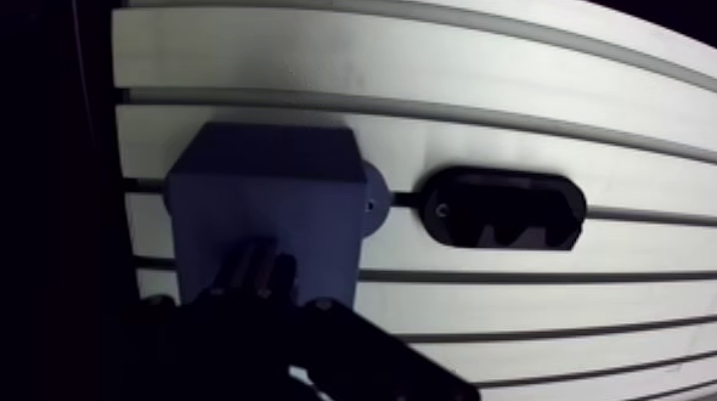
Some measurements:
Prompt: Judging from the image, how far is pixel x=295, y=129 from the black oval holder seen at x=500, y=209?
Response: 109 mm.

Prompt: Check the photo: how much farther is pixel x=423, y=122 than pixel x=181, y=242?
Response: 63 mm.

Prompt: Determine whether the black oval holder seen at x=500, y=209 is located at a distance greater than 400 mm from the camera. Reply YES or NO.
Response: NO.

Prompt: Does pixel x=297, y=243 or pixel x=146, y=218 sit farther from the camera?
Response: Pixel x=146, y=218.

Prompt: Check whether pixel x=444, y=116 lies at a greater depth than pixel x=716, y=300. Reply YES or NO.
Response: NO.

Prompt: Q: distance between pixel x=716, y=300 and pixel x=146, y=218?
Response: 462 mm.

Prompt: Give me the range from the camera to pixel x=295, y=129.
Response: 221 mm.

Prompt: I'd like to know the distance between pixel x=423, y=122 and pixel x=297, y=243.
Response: 99 mm.

